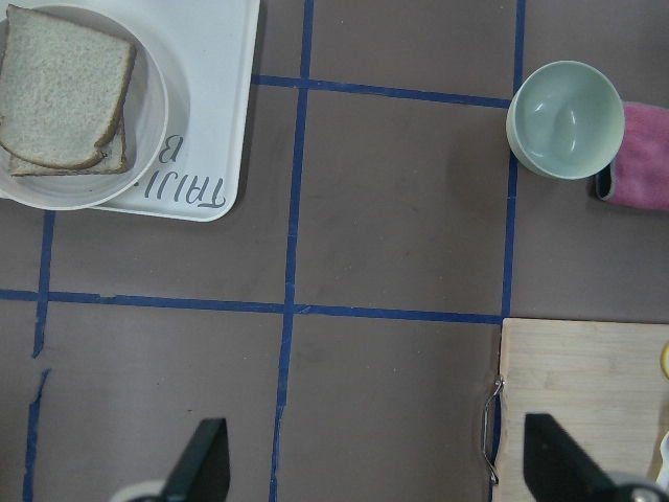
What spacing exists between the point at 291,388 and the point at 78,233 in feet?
0.874

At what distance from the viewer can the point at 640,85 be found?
55.3 centimetres

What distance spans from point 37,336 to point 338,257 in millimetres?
309

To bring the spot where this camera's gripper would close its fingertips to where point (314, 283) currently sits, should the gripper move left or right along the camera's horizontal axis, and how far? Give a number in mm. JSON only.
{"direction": "left", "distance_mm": 36}

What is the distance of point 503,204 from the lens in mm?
535

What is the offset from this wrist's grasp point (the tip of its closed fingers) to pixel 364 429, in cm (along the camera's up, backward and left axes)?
(-13.1, -35.6, -1.8)

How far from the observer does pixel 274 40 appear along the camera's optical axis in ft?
1.675

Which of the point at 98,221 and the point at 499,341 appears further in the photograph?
the point at 499,341

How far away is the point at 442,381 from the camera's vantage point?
52.5 cm

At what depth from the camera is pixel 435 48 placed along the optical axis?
52.8 cm

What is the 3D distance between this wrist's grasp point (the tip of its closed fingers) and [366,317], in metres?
0.358

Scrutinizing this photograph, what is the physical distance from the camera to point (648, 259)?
55.2 cm

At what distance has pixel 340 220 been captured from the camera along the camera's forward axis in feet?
1.692

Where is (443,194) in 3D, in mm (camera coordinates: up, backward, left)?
(62, -528, -116)

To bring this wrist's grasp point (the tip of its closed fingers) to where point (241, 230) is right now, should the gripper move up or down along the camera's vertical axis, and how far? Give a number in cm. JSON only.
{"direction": "up", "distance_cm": 7.9}

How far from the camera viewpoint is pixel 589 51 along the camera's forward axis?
547 millimetres

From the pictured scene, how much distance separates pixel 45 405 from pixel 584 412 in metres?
0.561

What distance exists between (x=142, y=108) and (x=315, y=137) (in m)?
0.177

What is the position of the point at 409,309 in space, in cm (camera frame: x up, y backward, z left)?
(-6.2, -52.2, -7.8)

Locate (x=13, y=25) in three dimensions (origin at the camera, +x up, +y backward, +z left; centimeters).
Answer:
(20.1, -42.9, 28.8)

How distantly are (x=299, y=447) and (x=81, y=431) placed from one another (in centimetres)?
21.9

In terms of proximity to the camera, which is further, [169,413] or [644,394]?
[644,394]

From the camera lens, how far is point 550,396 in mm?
525

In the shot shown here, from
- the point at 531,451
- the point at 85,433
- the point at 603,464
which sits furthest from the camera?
the point at 603,464

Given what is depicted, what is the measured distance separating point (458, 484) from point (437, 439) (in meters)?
0.055

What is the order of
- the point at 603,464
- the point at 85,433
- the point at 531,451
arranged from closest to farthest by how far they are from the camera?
the point at 531,451 < the point at 85,433 < the point at 603,464

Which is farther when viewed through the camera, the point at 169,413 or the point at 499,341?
the point at 499,341
